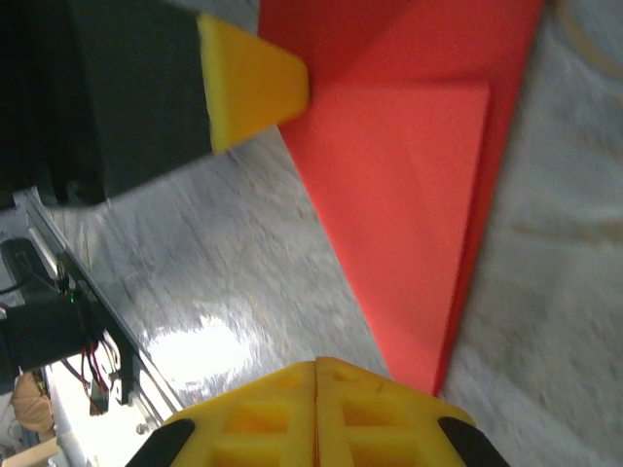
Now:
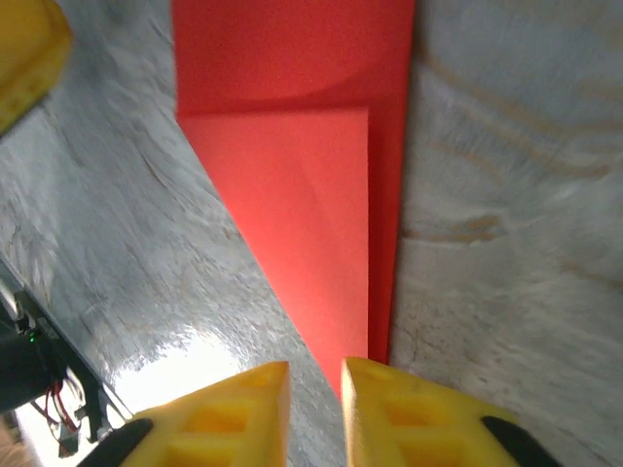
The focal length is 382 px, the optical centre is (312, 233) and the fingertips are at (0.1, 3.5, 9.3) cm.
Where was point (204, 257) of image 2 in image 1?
[271, 235]
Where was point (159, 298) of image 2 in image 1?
[212, 271]
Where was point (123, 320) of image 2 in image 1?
[169, 290]
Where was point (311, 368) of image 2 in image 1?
[379, 358]
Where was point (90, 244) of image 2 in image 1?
[142, 212]
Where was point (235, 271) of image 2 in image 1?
[304, 252]
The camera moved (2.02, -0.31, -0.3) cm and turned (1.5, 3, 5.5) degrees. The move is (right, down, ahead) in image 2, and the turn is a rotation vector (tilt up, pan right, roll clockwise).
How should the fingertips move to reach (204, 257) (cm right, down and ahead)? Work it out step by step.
Same point in image 1: (271, 235)
Lens distortion: small
Without the rotation = (271, 235) rotated by (-1.5, -3, -5.5) degrees = (251, 250)
Disparity in x = 251 − 204 = 47 px
Pixels from centre = 251 − 312 = -61 px
Depth = (focal length × move right − pixels from centre × move ahead) / disparity = (382 × 2.02 − (-61) × (-0.3)) / 47 = (771.64 − 18.3) / 47 = 753.34 / 47 = 16.0 cm
Right of the camera = (x − centre x) × depth / focal length = (204 − 312) × 16.0 / 382 = -4.5 cm
Down from the camera = (y − centre y) × depth / focal length = (257 − 233) × 16.0 / 382 = 1.0 cm
From the fingertips = (right, down, depth) − fingertips = (-4.5, 1.0, 16.0) − (0.1, 3.5, 9.3) = (-4.6, -2.5, 6.7) cm
Between the fingers? no
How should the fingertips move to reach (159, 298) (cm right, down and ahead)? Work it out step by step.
Same point in image 1: (212, 271)
Lens distortion: small
Without the rotation = (212, 271) rotated by (-1.5, -3, -5.5) degrees = (195, 292)
Disparity in x = 195 − 159 = 36 px
Pixels from centre = 195 − 312 = -117 px
Depth = (focal length × move right − pixels from centre × move ahead) / disparity = (382 × 2.02 − (-117) × (-0.3)) / 36 = (771.64 − 35.1) / 36 = 736.54 / 36 = 20.5 cm
Right of the camera = (x − centre x) × depth / focal length = (159 − 312) × 20.5 / 382 = -8.2 cm
Down from the camera = (y − centre y) × depth / focal length = (298 − 233) × 20.5 / 382 = 3.5 cm
From the fingertips = (right, down, depth) − fingertips = (-8.2, 3.5, 20.5) − (0.1, 3.5, 9.3) = (-8.3, 0.0, 11.2) cm
Between the fingers? no
